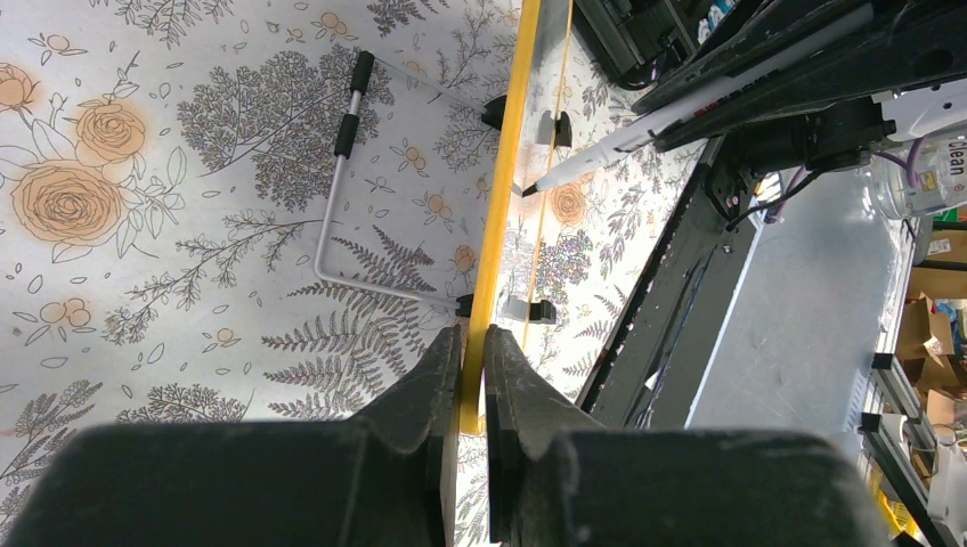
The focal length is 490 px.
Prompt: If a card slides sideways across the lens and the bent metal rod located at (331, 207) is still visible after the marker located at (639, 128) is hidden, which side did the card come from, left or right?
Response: Right

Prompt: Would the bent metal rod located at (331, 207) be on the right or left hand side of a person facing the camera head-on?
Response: Right

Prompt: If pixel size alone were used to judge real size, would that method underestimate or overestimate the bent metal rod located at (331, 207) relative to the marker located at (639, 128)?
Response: Underestimate

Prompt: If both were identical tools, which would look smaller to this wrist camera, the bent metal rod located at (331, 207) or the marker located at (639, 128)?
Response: The bent metal rod

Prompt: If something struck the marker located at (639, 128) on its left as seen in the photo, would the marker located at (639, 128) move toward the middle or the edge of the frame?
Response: The edge

